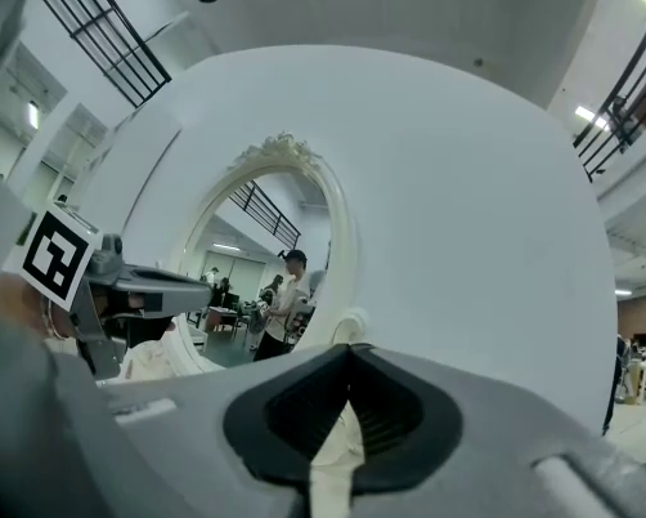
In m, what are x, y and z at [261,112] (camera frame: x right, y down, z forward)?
(-0.257, -0.564, 0.640)

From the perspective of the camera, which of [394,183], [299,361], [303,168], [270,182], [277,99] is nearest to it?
[299,361]

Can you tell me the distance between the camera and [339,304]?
1.156 feet

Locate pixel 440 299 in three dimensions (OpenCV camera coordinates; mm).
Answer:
(218, 80, 321)

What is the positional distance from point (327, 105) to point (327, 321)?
68.3 cm

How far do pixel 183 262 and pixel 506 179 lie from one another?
3.089 feet

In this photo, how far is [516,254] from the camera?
299 mm

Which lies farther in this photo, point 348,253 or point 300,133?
point 300,133

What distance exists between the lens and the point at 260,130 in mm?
591

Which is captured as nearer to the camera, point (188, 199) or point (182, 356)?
point (182, 356)

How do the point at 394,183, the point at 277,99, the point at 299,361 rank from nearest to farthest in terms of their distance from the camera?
1. the point at 299,361
2. the point at 394,183
3. the point at 277,99

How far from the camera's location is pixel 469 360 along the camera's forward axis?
10.87 inches

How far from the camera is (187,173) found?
641mm

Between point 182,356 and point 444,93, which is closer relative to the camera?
point 182,356

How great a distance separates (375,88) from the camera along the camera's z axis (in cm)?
55.5

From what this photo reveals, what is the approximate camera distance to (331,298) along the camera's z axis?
1.193 ft

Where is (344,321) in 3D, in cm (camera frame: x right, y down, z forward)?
(3.6, 11.0, 33.5)

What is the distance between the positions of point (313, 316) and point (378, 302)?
0.13 m

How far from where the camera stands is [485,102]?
44.0cm

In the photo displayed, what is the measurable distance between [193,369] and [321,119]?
0.79m

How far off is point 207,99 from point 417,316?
1519 millimetres

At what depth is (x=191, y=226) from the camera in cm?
55.0

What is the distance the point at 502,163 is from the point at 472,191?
0.17m
